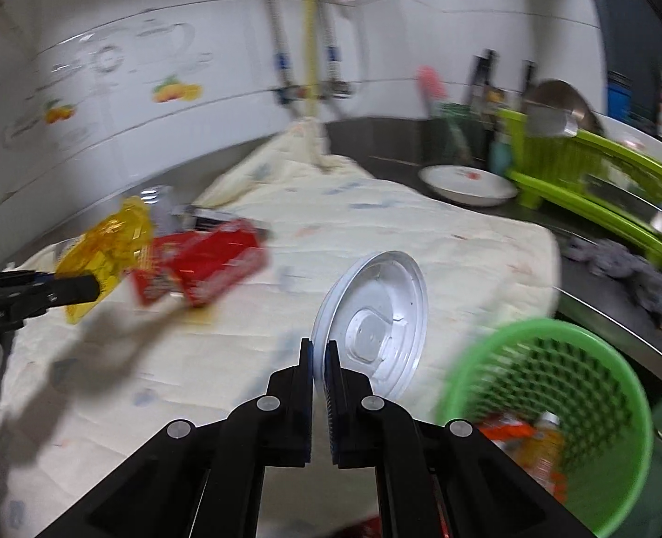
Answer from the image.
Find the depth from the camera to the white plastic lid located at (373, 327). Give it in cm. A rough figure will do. roughly 15 cm
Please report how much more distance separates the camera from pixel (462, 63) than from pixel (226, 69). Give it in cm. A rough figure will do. roughly 16 cm
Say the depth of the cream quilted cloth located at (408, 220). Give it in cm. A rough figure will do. roughly 41 cm
